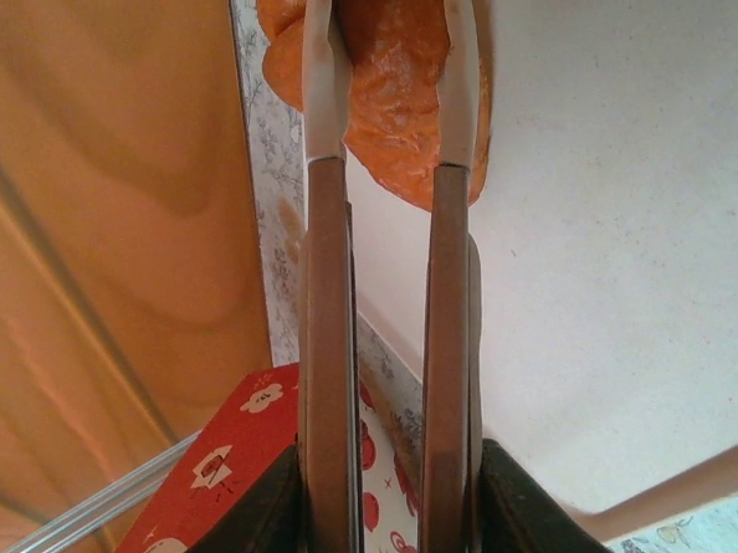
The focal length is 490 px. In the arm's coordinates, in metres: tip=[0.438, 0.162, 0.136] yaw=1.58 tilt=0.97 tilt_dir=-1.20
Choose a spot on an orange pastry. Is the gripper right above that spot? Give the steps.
Orange pastry: at (398, 88)
Where the gripper would land: (700, 241)
Offset right in the image ~ -0.068 m
Offset up in the image ~ 0.041 m
Image right, in the arm's axes = (cos(yaw), sin(yaw)) = (cos(1.58), sin(1.58)) = (-0.009, 1.000)
Image up, in the arm's axes = (-sin(yaw), cos(yaw)) = (-1.000, -0.009)
Move = offset right * image right + offset up * image up = -0.068 * (-0.009, 1.000) + 0.041 * (-1.000, -0.009) = (-0.040, -0.068) m
New position = tip + move = (0.438, 0.162) + (-0.040, -0.068) = (0.398, 0.094) m
Distance to move = sqrt((-0.040)**2 + (-0.068)**2) = 0.079 m
Lined up (within 0.02 m)? 0.079 >= 0.02, so no
